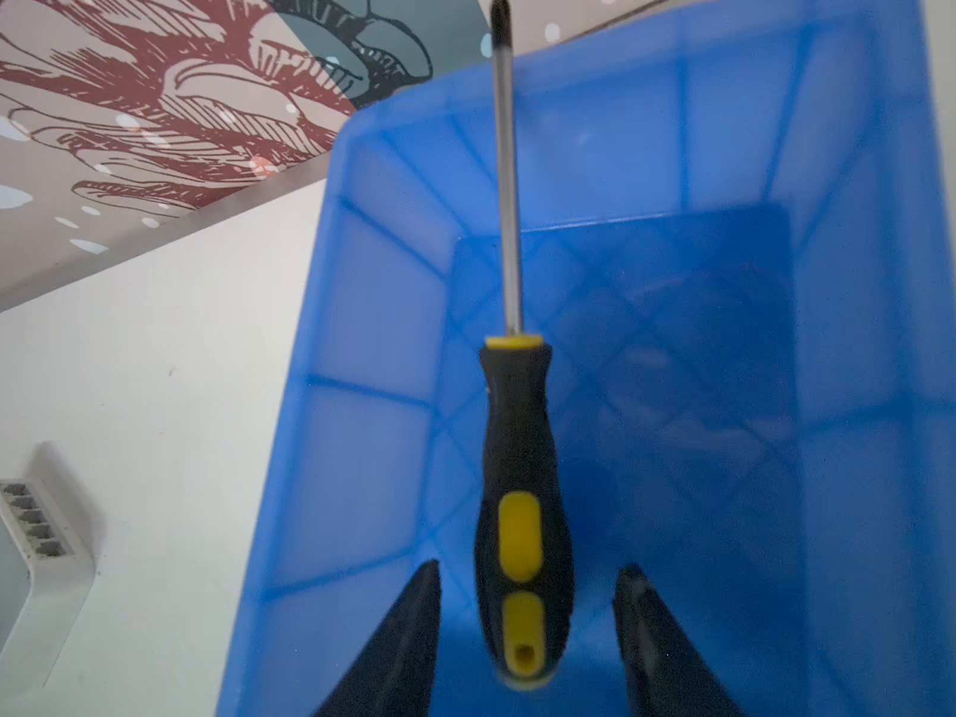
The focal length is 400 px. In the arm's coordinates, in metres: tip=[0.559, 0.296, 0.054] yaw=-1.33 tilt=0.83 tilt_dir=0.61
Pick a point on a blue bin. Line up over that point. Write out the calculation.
Blue bin: at (742, 292)
Where the gripper would land: (528, 584)
Error right in the picture ≈ 0.057 m
Error up in the picture ≈ 0.073 m
Picture right, in the arm's axes = (cos(yaw), sin(yaw)) = (cos(-1.33), sin(-1.33)) = (0.238, -0.971)
Picture up, in the arm's axes = (-sin(yaw), cos(yaw)) = (0.971, 0.238)
Move = error right * picture right + error up * picture up = 0.057 * (0.238, -0.971) + 0.073 * (0.971, 0.238) = (0.084, -0.038) m
Target = tip + move = (0.559, 0.296) + (0.084, -0.038) = (0.643, 0.258) m
Distance to move = sqrt(0.084^2 + (-0.038)^2) = 0.092 m
Already lined up (within 0.02 m)? 0.092 >= 0.02, so no
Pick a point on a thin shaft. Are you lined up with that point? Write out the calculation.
Thin shaft: at (507, 91)
Where the gripper would land: (528, 584)
Error right in the picture ≈ 0.005 m (measured parallel to the ground, though from here the point appears left of the landing spot)
Error up in the picture ≈ 0.106 m
Picture right, in the arm's axes = (cos(yaw), sin(yaw)) = (cos(-1.33), sin(-1.33)) = (0.238, -0.971)
Picture up, in the arm's axes = (-sin(yaw), cos(yaw)) = (0.971, 0.238)
Move = error right * picture right + error up * picture up = 0.005 * (0.238, -0.971) + 0.106 * (0.971, 0.238) = (0.104, 0.020) m
Target = tip + move = (0.559, 0.296) + (0.104, 0.020) = (0.663, 0.316) m
Distance to move = sqrt(0.104^2 + 0.020^2) = 0.106 m
Lined up (within 0.02 m)? 0.106 >= 0.02, so no
